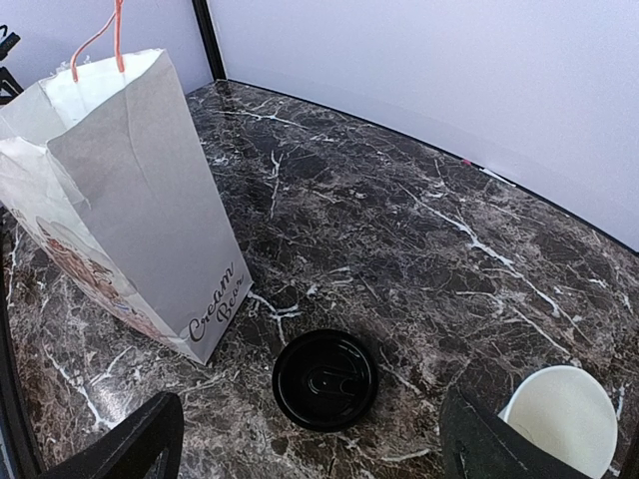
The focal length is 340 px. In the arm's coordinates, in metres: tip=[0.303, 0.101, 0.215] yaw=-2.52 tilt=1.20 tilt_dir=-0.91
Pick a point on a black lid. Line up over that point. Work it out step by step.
Black lid: at (324, 373)
Spot straight below the gripper: (335, 468)
Error right in the image ~ -0.006 m
Error up in the image ~ 0.083 m
Image right, in the arm's axes = (cos(yaw), sin(yaw)) = (cos(-2.52), sin(-2.52)) = (-0.813, -0.582)
Image up, in the arm's axes = (-sin(yaw), cos(yaw)) = (0.582, -0.813)
Move = error right * image right + error up * image up = -0.006 * (-0.813, -0.582) + 0.083 * (0.582, -0.813) = (0.053, -0.064) m
New position = tip + move = (0.303, 0.101) + (0.053, -0.064) = (0.356, 0.037) m
Length of the move = sqrt(0.053**2 + (-0.064)**2) = 0.083 m
Already lined up (within 0.02 m)? 0.083 >= 0.02, so no
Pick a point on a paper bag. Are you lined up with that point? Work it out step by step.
Paper bag: at (107, 184)
Spot straight below the gripper: (335, 468)
Error right in the image ~ -0.120 m
Error up in the image ~ 0.118 m
Image right, in the arm's axes = (cos(yaw), sin(yaw)) = (cos(-2.52), sin(-2.52)) = (-0.813, -0.582)
Image up, in the arm's axes = (-sin(yaw), cos(yaw)) = (0.582, -0.813)
Move = error right * image right + error up * image up = -0.120 * (-0.813, -0.582) + 0.118 * (0.582, -0.813) = (0.166, -0.026) m
New position = tip + move = (0.303, 0.101) + (0.166, -0.026) = (0.469, 0.075) m
Length of the move = sqrt(0.166**2 + (-0.026)**2) = 0.168 m
Lined up (within 0.02 m)? 0.168 >= 0.02, so no
